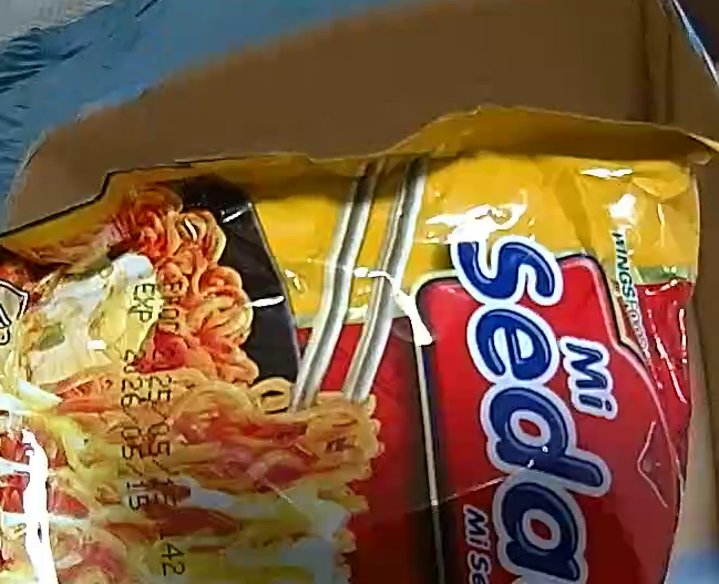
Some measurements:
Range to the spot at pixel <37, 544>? The spot at pixel <37, 544> sits about 2.8 inches away.
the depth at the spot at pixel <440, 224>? Roughly 3.0 inches.
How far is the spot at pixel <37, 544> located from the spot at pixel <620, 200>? I'd say 3.2 inches.
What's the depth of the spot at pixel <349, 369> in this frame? 2.9 inches.
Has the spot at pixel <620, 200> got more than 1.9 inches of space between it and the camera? yes
